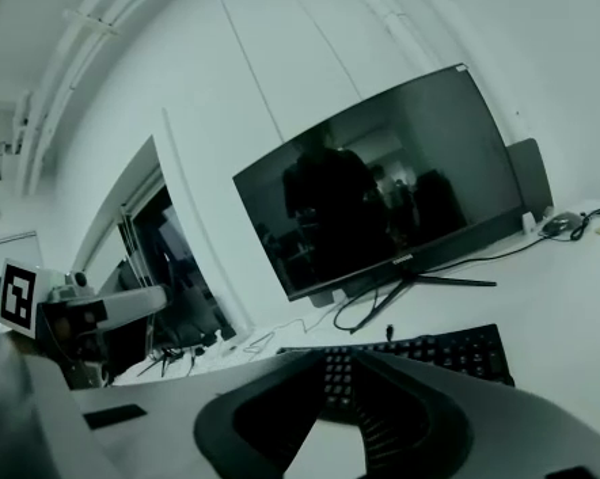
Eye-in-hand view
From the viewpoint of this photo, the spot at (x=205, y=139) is 81 cm away.
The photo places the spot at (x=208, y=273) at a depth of 89 cm.
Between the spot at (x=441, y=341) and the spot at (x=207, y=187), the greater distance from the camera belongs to the spot at (x=207, y=187).
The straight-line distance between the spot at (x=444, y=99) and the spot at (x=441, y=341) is 47 cm.
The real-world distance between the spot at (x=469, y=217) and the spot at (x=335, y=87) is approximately 61 cm.
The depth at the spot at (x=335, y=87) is 63 cm.
